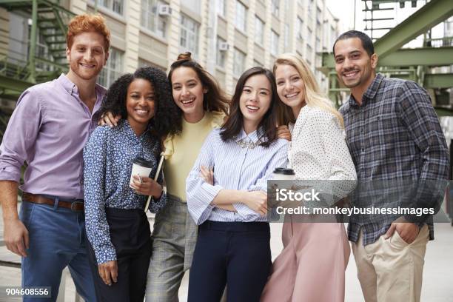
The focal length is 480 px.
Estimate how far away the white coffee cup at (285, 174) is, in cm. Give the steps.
Edges: (272, 174), (295, 174)
Physical size: about 12.3 cm
Size in pixels = 295 - 272 = 23 px
Distance from the camera = focal length * physical size / size in pixels = 480 * 12.3 / 23 = 256.7 cm
